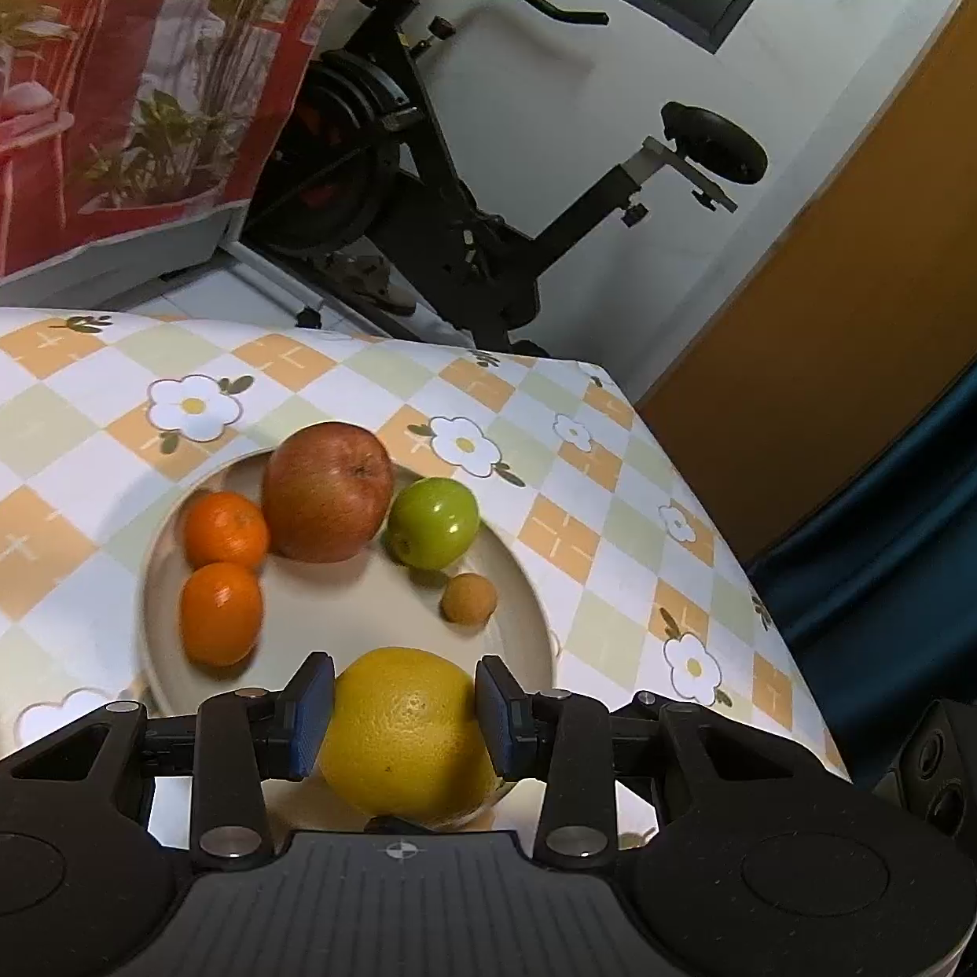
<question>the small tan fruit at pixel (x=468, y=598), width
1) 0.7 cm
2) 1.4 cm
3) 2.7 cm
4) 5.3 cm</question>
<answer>3</answer>
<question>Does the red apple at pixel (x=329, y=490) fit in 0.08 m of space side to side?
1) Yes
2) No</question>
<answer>1</answer>
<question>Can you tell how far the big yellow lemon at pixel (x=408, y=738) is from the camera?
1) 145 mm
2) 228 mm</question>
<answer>1</answer>
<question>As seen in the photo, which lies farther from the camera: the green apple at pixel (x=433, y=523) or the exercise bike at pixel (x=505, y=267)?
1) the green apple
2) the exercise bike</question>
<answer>2</answer>
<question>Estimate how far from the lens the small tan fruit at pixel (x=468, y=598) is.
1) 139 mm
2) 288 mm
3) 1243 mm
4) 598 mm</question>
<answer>2</answer>
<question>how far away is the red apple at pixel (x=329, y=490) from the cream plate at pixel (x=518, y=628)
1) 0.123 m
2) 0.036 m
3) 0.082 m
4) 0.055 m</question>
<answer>1</answer>
